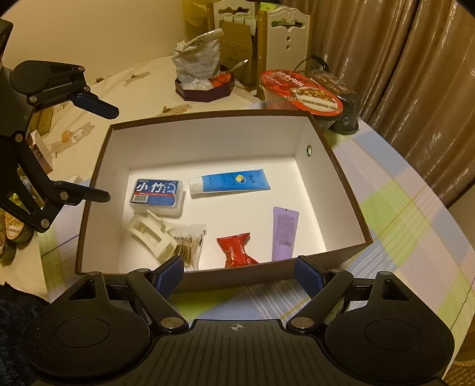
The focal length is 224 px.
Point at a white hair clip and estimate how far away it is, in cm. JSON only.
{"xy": [151, 235], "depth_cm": 29.4}
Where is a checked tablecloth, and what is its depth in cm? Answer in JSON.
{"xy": [400, 213], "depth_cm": 37.6}
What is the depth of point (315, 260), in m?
0.234
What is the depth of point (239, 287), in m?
0.298
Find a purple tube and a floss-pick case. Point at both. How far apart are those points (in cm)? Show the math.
Purple tube: pixel (285, 235), depth ≈ 32.2 cm
Floss-pick case: pixel (156, 193), depth ≈ 33.8 cm
Difference across the image ≈ 20.8 cm
Depth difference = 33.8 − 32.2 = 1.6 cm
Straight-line distance = √(difference across the image² + depth difference²) = √(20.8² + 1.6²) = 20.9 cm
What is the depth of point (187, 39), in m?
1.270
